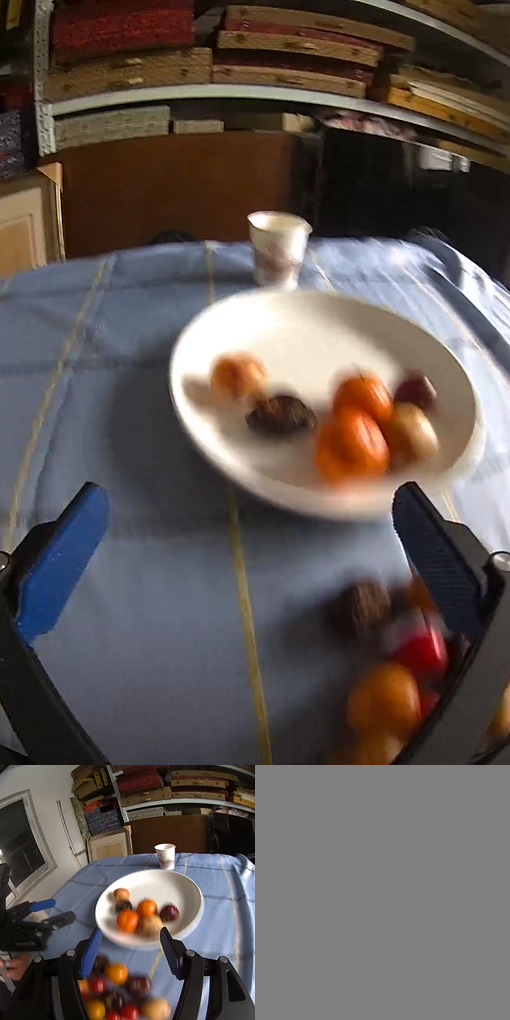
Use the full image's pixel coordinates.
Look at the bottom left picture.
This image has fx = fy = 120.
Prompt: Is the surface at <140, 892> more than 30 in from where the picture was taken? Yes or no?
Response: No

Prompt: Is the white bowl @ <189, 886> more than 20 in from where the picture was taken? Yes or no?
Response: No

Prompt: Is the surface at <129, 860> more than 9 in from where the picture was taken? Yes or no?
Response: Yes

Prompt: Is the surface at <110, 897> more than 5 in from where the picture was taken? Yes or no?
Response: Yes

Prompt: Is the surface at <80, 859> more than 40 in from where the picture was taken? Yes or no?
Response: Yes

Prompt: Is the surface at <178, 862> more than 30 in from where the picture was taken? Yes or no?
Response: No

